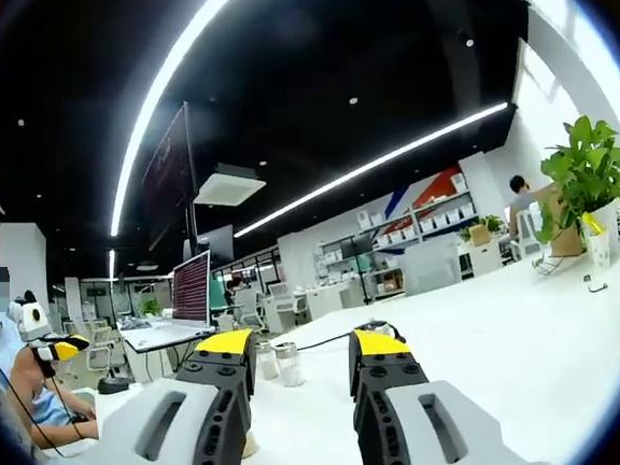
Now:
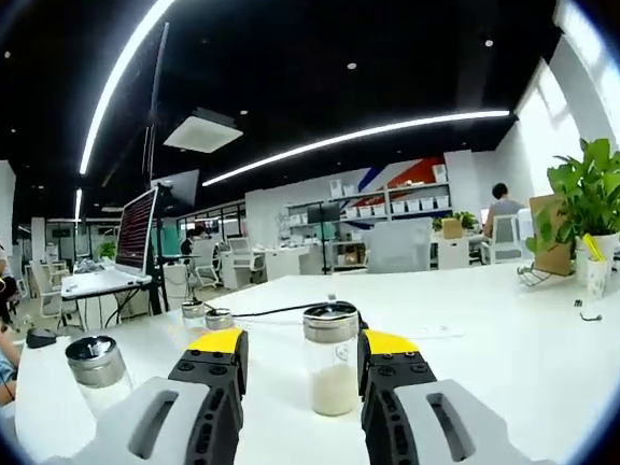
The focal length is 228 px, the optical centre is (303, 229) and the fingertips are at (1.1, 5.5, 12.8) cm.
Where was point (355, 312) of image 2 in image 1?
[386, 325]
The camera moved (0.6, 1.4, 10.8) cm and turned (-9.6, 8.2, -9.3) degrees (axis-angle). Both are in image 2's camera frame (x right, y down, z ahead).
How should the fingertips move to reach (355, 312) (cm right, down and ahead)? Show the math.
Match in image 1: (386, 325)
Lens distortion: too large to triangulate
Estimated depth: about 20.1 cm
Right of the camera: about 4.9 cm
Down from the camera: about 7.9 cm
From the fingertips = (right, down, depth) - fingertips = (4.9, 7.9, 20.1) - (1.1, 5.5, 12.8) = (3.8, 2.4, 7.3) cm
Between the fingers? no
